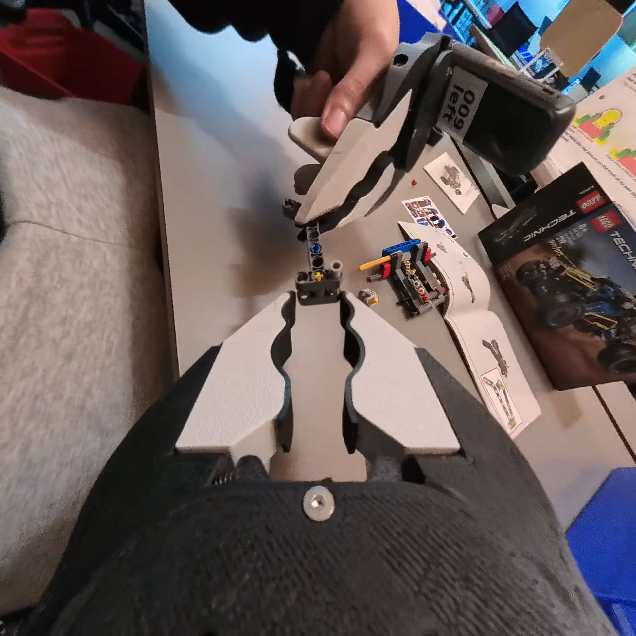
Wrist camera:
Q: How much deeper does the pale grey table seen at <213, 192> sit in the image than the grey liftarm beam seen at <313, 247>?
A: Approx. 6.7 cm.
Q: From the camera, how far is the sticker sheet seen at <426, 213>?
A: Approx. 38.0 cm.
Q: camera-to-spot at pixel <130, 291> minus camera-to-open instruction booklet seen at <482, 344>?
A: Approx. -9.3 cm.
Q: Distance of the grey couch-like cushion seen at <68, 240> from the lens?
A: Approx. 19.7 cm.
